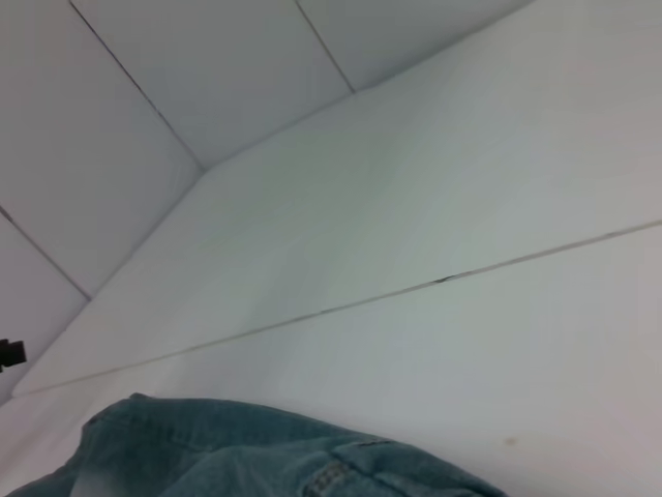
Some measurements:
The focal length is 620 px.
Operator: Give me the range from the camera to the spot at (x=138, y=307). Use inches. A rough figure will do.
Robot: Roughly 34 in.
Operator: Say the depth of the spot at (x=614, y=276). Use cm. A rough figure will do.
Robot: Roughly 35 cm.
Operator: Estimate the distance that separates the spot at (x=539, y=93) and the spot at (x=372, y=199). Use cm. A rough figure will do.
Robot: Roughly 19 cm.
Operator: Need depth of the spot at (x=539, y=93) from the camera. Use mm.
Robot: Roughly 603 mm.
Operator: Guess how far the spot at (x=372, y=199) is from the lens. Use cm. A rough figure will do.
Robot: Roughly 65 cm.
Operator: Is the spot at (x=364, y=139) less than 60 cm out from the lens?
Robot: No.
